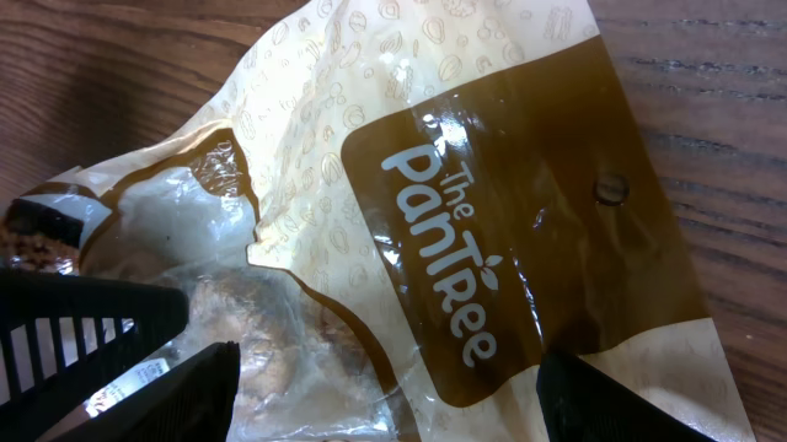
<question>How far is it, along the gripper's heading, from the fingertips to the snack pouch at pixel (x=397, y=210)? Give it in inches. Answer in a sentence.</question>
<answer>The remaining forward travel before the fingers are even with the snack pouch at pixel (x=397, y=210) is 0.8 inches.</answer>
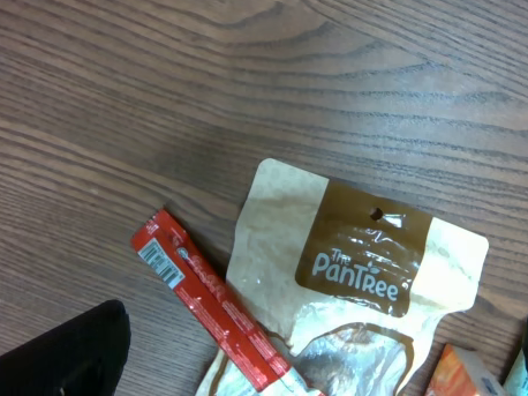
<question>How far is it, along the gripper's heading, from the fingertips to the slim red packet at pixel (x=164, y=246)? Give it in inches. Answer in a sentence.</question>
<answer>The remaining forward travel before the fingers are even with the slim red packet at pixel (x=164, y=246) is 4.8 inches.</answer>
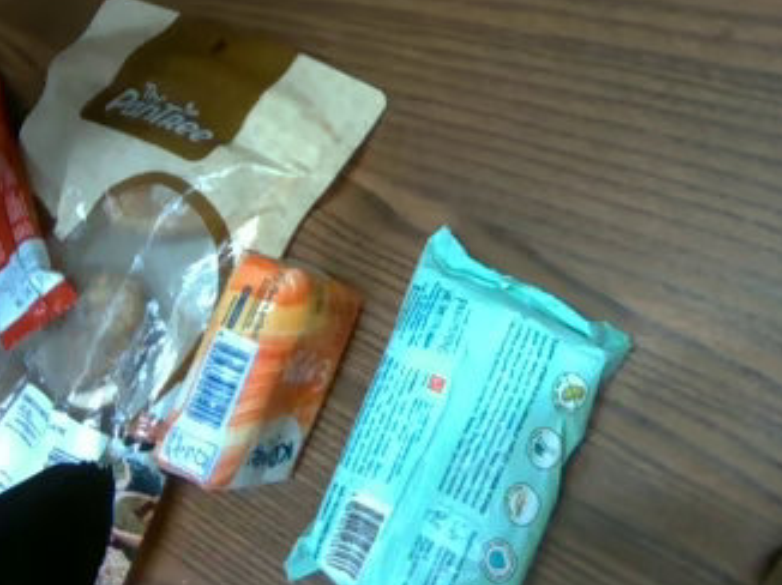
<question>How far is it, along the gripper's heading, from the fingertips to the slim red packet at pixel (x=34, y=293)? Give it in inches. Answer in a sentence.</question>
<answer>The remaining forward travel before the fingers are even with the slim red packet at pixel (x=34, y=293) is 7.1 inches.</answer>
